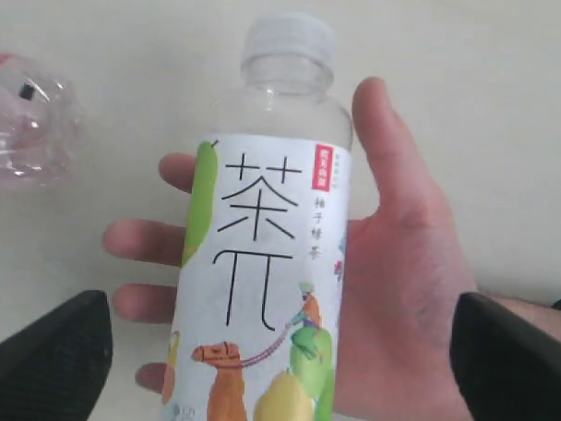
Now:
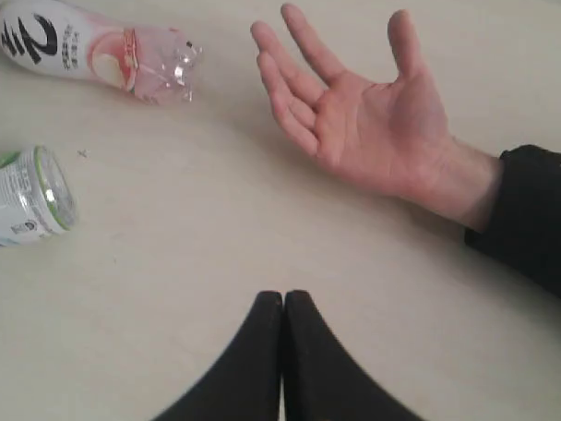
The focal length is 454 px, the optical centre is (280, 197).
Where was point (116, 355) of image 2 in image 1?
out of view
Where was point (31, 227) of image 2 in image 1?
out of view
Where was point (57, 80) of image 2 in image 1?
out of view
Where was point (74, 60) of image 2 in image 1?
out of view
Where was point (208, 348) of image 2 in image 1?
out of view
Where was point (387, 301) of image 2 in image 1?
out of view
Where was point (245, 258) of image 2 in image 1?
out of view
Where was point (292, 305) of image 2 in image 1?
on the gripper
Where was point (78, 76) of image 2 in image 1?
out of view
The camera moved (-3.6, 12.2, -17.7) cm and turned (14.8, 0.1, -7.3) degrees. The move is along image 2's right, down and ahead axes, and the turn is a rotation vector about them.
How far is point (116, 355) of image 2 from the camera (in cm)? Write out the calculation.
In image 1: out of view, so can't triangulate
Estimated depth ≈ 33.8 cm
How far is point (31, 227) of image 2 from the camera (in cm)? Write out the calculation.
In image 1: out of view, so can't triangulate
Estimated depth ≈ 32.3 cm
